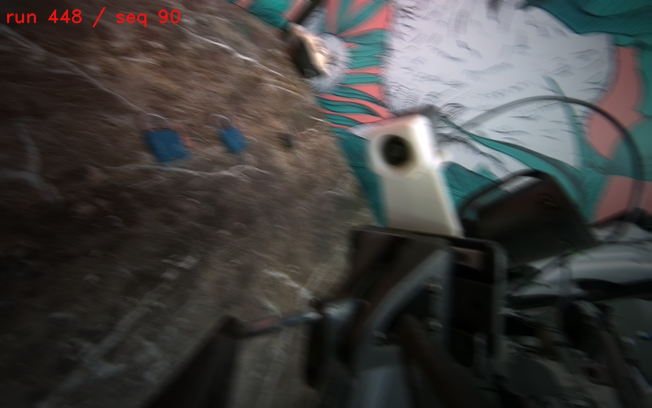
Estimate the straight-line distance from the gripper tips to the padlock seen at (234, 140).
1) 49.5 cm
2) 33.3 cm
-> 2) 33.3 cm
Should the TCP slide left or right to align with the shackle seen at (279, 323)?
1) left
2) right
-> 1) left
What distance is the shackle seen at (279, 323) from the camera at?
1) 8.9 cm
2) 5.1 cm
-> 1) 8.9 cm
